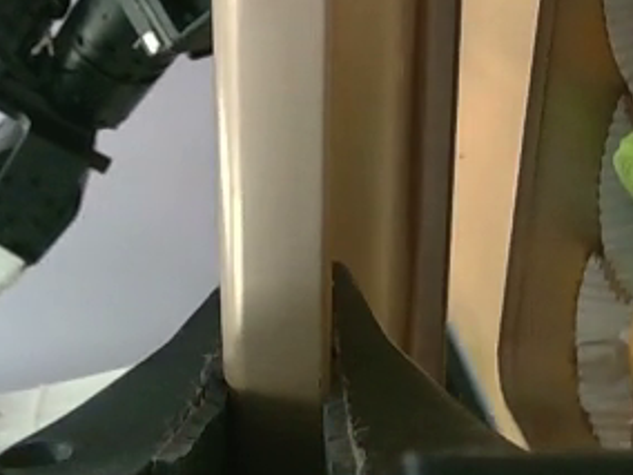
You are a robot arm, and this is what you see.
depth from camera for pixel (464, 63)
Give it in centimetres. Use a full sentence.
Seen from the camera, pixel (464, 63) lies at a depth of 57.7 centimetres.
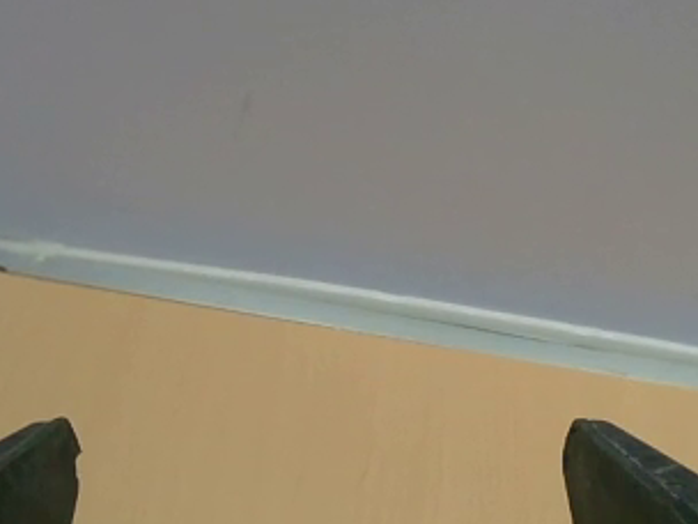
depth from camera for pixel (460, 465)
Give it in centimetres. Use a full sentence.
Seen from the camera, pixel (460, 465) lies at a depth of 51.2 centimetres.
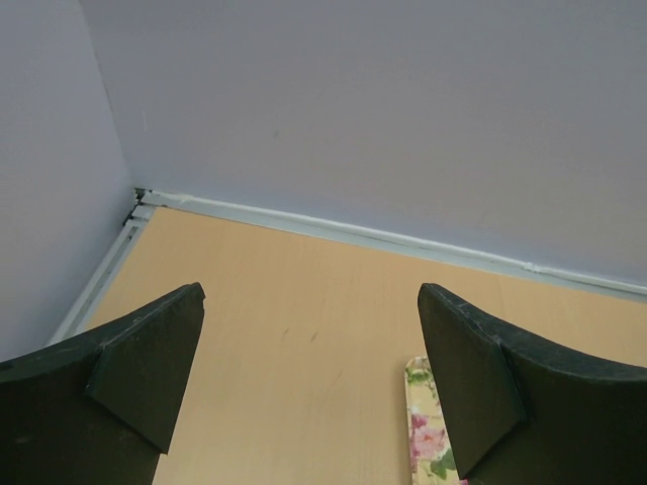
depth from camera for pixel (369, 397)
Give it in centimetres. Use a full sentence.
Seen from the camera, pixel (369, 397) lies at a depth of 43.1 centimetres.
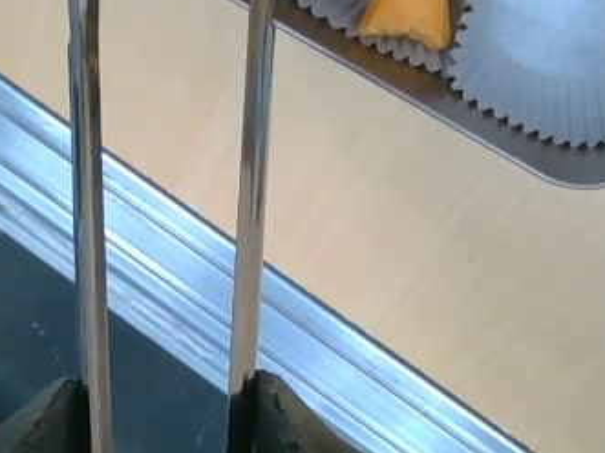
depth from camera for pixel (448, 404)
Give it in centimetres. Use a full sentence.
Seen from the camera, pixel (448, 404) lies at a depth of 33.5 centimetres.
